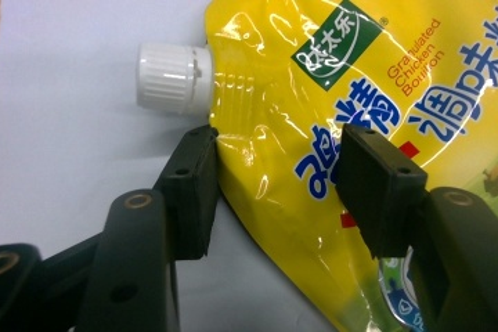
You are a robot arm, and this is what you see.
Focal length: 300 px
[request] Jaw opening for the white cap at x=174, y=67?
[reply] 2.3 cm.
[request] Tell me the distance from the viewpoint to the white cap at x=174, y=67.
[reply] 9.4 cm.
